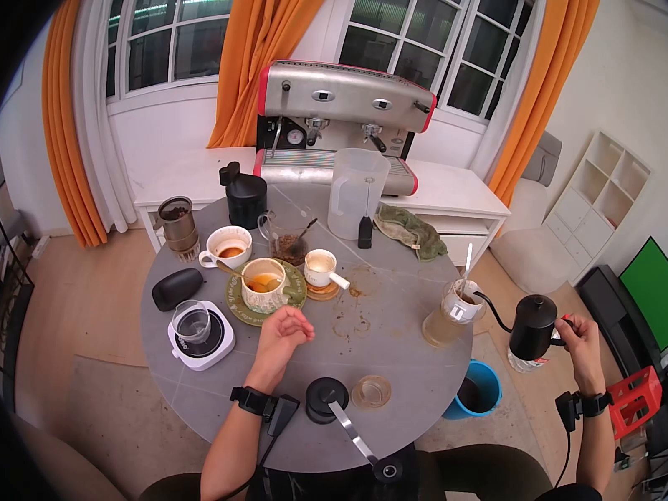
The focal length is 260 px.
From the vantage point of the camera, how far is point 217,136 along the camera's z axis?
1.085 meters

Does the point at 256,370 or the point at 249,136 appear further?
the point at 249,136

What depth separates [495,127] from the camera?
4.511ft

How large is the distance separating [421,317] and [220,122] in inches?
45.78

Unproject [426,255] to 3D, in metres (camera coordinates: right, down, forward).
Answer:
(0.244, 0.013, 0.652)

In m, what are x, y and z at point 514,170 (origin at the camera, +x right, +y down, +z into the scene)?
(1.254, -0.577, 1.426)

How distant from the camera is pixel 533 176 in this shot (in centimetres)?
162.4

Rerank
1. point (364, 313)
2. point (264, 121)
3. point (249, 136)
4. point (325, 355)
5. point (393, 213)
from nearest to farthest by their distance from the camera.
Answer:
1. point (325, 355)
2. point (364, 313)
3. point (393, 213)
4. point (264, 121)
5. point (249, 136)

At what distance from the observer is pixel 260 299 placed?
0.447 metres

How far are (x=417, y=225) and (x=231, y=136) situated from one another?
101.1 cm

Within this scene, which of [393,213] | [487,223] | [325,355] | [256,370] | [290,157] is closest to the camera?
[256,370]

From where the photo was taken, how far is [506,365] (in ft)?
3.826

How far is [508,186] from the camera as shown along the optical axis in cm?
150.1

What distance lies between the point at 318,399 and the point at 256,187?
1.687 ft

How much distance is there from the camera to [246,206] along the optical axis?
62.8 cm

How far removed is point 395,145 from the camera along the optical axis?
102.6 centimetres

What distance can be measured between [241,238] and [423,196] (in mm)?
883

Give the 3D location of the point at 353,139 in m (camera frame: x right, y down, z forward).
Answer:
(0.074, -0.477, 1.037)

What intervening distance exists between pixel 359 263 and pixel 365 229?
0.083m

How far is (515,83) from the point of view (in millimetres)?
1099

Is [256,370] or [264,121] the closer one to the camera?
[256,370]

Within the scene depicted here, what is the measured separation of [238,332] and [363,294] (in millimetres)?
278
